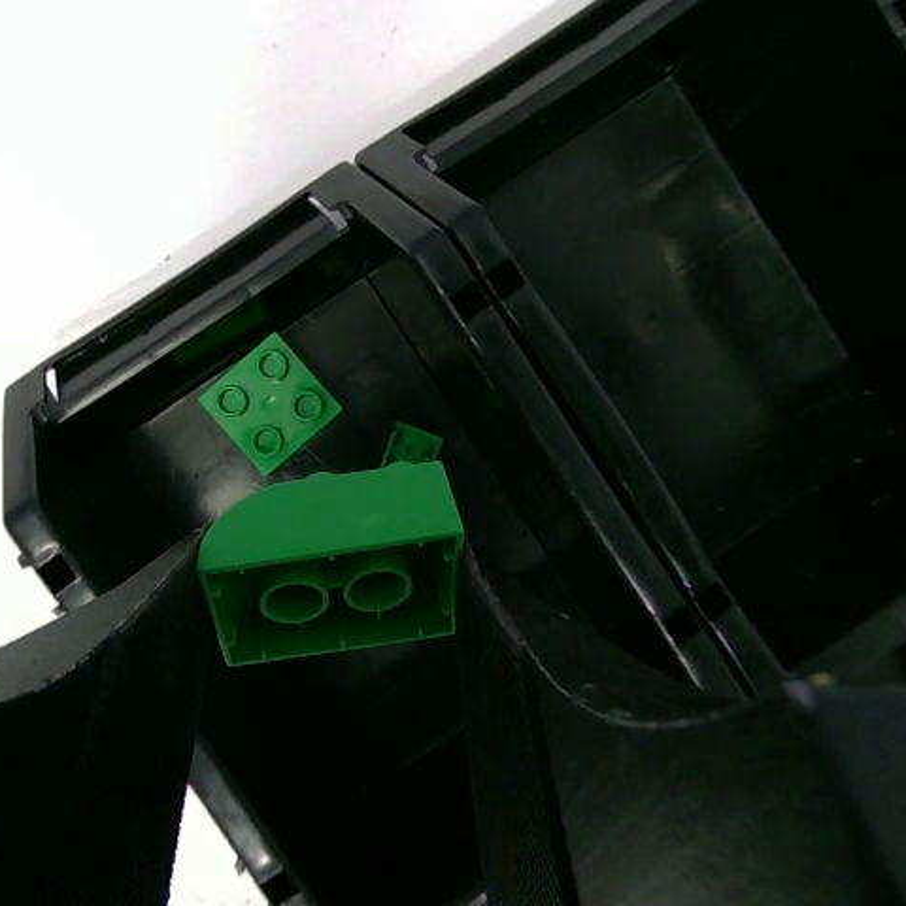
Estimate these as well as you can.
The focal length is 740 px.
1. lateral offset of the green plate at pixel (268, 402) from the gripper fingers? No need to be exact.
left: 23 millimetres
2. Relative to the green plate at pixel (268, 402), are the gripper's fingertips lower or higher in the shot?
lower
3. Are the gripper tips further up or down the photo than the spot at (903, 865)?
up
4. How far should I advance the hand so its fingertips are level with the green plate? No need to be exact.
roughly 72 millimetres
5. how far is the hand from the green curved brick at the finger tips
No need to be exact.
roughly 17 millimetres
